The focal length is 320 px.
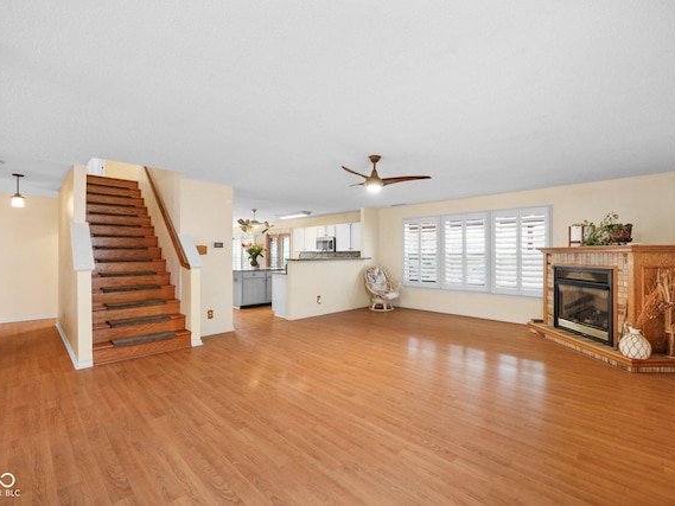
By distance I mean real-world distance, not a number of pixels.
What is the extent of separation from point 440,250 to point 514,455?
524 cm

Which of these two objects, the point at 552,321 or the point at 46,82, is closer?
the point at 46,82

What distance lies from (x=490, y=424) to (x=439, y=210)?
5143 millimetres

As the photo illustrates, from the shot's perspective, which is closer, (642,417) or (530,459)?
(530,459)

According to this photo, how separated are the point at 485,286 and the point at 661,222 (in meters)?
2.69

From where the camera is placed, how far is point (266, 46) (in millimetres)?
1755

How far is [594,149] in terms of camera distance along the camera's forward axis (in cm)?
346

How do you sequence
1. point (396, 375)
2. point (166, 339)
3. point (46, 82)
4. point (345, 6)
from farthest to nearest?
point (166, 339), point (396, 375), point (46, 82), point (345, 6)

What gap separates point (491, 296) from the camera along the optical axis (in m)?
6.17

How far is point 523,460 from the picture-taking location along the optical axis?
199 cm

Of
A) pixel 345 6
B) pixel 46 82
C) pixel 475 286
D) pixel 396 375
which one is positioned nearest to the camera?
pixel 345 6

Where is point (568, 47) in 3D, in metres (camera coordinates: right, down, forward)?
(1.27, -1.13, 1.73)

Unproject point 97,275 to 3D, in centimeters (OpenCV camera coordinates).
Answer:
(-337, 32, 462)

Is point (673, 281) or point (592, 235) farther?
point (592, 235)

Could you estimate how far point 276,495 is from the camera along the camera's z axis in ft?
5.75

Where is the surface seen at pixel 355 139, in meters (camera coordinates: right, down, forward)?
(0.18, -1.12, 3.16)

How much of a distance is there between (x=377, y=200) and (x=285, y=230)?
182 inches

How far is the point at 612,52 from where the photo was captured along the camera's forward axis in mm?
1763

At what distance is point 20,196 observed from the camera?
5.55m

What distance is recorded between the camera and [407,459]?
2032 mm

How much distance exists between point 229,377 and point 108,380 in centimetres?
120

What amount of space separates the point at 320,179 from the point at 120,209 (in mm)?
3629

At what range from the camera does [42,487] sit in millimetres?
1844
